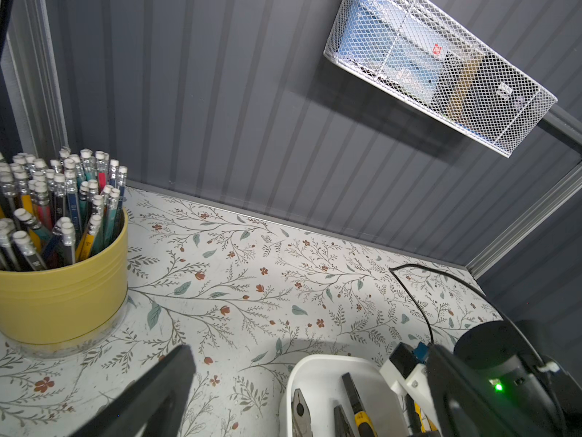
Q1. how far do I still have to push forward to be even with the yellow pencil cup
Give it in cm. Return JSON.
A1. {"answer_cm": 10.3}

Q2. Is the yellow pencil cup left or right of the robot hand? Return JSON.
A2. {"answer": "left"}

